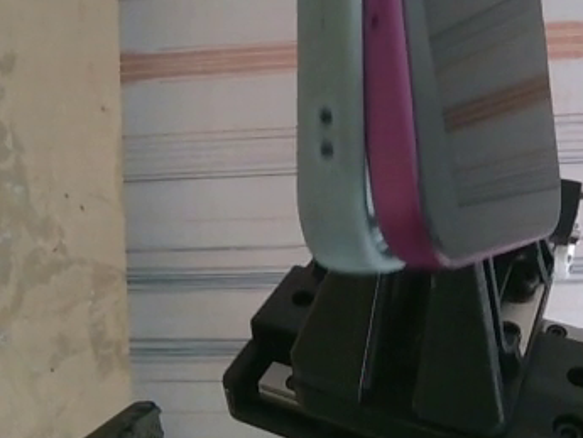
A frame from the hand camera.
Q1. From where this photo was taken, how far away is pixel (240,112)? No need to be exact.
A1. Pixel (240,112) sits about 69cm away.

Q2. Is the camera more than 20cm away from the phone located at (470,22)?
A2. no

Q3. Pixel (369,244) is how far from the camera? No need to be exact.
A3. Roughly 9cm.

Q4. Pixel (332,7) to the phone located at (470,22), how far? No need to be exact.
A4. About 3cm apart.

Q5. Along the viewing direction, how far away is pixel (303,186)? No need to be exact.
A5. Its depth is about 9cm.

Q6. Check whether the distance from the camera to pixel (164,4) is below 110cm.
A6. yes

